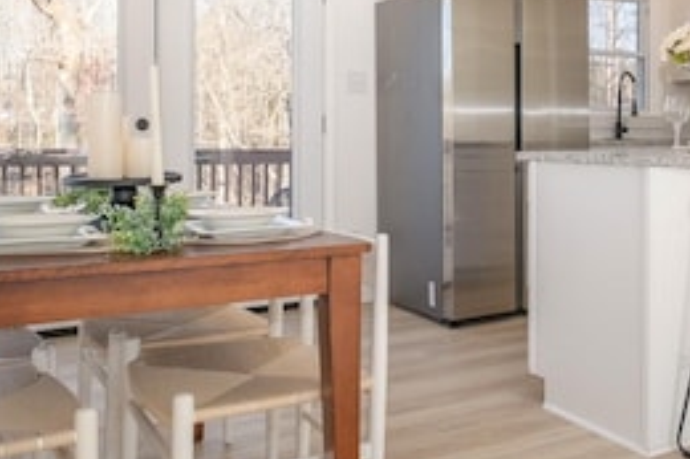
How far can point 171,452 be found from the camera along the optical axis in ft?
5.52

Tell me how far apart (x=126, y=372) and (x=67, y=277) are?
2.05 feet

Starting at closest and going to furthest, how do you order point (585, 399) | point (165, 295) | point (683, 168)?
point (165, 295) < point (683, 168) < point (585, 399)

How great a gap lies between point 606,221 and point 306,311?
1076 millimetres

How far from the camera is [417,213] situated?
443 centimetres

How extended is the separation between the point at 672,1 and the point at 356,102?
2.70m

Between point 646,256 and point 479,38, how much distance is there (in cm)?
208

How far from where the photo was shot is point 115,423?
2.23 meters

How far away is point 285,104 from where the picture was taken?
4.59 meters

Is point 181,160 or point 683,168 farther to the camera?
point 181,160

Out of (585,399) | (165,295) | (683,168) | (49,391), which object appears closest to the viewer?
(165,295)

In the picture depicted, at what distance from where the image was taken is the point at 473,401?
3.10 m

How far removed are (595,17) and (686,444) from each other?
3.64 metres

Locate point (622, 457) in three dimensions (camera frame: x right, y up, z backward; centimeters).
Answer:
(88, -71, -251)

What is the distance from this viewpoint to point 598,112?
207 inches

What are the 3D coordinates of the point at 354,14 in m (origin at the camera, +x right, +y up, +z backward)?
(0.07, 1.27, -4.65)

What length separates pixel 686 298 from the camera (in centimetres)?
251

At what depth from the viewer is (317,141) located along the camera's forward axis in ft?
15.3

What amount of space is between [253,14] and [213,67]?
14.6 inches

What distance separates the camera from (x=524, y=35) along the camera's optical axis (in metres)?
4.30

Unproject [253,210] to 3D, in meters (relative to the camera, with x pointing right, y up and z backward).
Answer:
(-0.19, 0.05, -1.80)

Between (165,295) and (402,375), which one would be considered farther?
(402,375)

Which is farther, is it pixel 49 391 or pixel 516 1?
pixel 516 1
